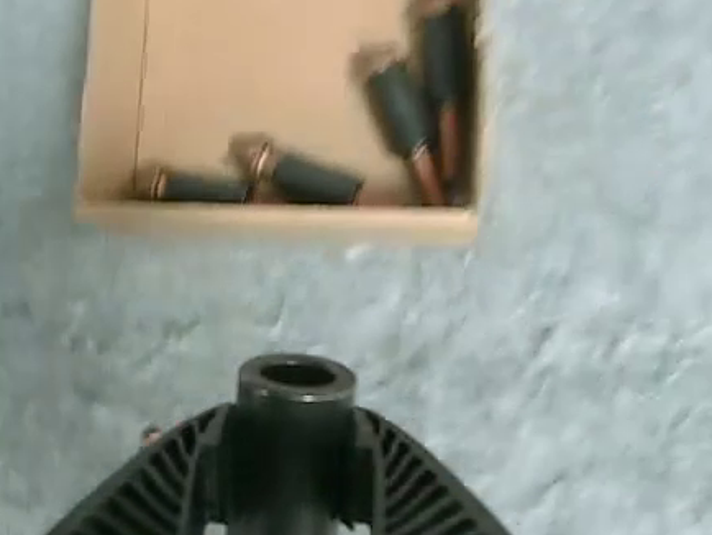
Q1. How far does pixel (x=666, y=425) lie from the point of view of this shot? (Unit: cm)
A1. approximately 28.9 cm

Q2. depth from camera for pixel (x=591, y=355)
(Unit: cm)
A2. approximately 29.7 cm

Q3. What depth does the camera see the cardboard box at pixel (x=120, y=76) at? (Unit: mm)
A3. approximately 309 mm

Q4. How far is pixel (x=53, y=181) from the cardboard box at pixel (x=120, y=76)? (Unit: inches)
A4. approximately 2.6 in

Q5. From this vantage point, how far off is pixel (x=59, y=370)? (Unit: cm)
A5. approximately 32.7 cm

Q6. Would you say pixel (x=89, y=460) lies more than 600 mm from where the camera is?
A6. nope

